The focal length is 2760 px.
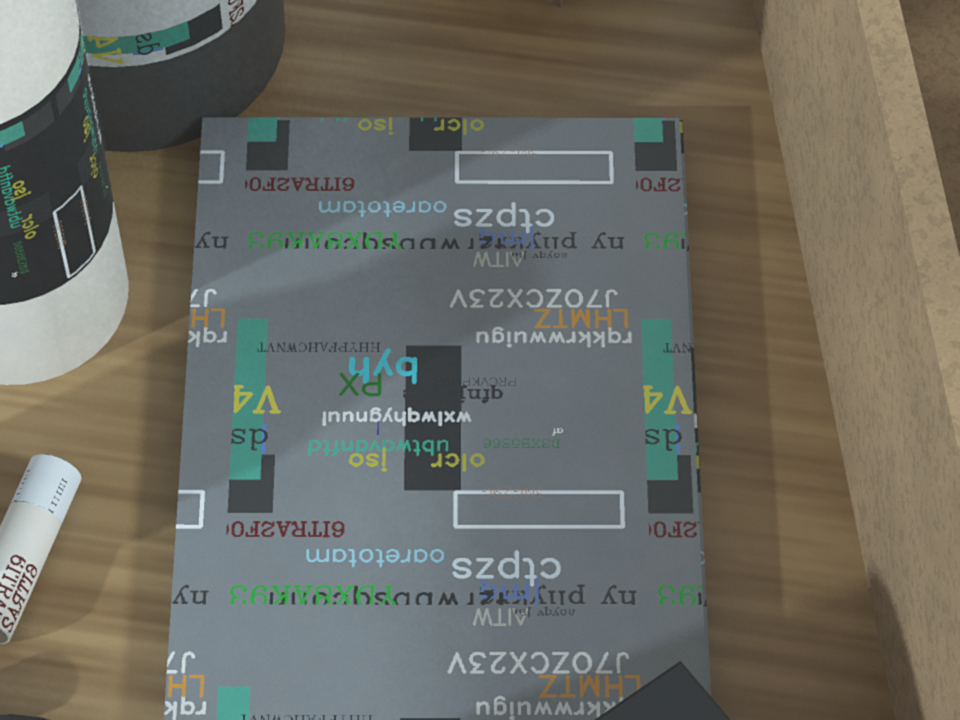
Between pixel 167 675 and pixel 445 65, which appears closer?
pixel 167 675

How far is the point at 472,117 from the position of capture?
31.60 inches

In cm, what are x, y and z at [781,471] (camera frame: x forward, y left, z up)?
(74.1, -8.1, -3.0)

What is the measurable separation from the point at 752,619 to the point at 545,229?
127 millimetres

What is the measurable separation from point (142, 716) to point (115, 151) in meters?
0.178

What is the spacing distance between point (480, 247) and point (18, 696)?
17.7 centimetres

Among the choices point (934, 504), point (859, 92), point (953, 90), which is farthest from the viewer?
point (953, 90)

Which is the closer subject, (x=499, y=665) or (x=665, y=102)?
(x=499, y=665)

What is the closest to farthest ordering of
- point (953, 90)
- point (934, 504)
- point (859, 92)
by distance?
point (934, 504), point (859, 92), point (953, 90)

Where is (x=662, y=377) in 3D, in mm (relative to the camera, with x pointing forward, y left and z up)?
(744, -49, -5)

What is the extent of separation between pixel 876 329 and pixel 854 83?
0.201ft

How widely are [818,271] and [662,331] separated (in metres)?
0.046

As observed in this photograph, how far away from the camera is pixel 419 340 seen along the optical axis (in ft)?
2.460

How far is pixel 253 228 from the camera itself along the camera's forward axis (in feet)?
2.523

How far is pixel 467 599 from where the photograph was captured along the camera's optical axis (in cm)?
70.9

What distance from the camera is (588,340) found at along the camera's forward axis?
75.0 centimetres

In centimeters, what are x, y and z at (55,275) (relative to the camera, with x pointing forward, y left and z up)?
(71.8, 11.0, 2.2)

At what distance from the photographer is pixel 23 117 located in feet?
2.169

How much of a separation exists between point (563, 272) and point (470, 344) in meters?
0.035

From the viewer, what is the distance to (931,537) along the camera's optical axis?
0.641 metres

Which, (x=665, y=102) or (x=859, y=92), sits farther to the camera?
(x=665, y=102)

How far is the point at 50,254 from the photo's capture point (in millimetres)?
710

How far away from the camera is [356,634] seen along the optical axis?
2.308ft
